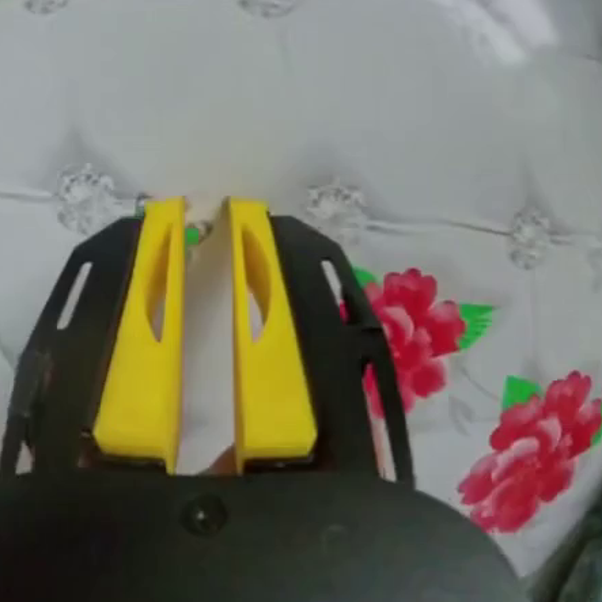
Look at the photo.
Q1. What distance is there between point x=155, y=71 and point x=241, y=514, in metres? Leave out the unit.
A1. 0.162

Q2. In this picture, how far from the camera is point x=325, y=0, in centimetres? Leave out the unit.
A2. 13.9

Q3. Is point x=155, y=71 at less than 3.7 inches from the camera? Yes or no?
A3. No

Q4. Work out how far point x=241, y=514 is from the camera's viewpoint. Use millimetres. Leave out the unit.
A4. 51

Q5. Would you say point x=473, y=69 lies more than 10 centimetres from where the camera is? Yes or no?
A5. Yes

